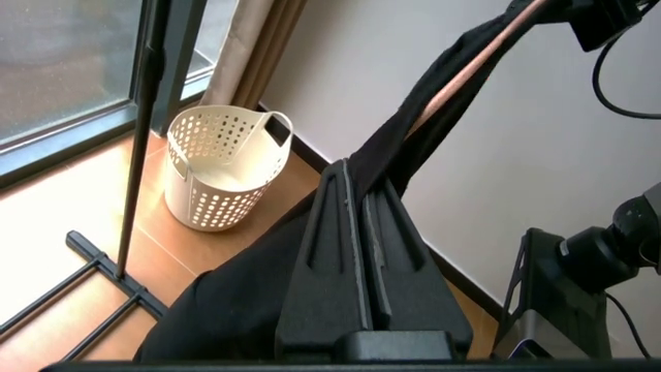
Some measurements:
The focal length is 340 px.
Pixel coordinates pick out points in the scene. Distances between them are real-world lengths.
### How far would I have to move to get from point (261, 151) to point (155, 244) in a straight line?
Approximately 46.6cm.

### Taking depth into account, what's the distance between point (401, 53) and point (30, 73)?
Approximately 110.7cm.

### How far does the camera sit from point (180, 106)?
Approximately 139.1cm.

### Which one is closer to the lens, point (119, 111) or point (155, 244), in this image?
Point (155, 244).

